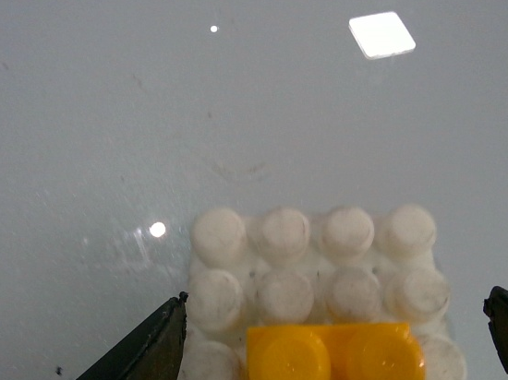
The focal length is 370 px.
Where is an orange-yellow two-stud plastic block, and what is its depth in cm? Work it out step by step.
Pixel: (354, 369)
Opposite edges: (248, 373), (424, 368)
Span in the image = sqrt((424 - 248)**2 + (373 - 368)**2) = 176 px
Physical span ~ 5.8 cm
Distance = focal length * physical span / span in the image = 370 * 5.8 / 176 = 12.2 cm
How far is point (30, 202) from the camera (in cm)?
21.3
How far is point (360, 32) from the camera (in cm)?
29.4
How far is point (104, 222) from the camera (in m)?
0.209
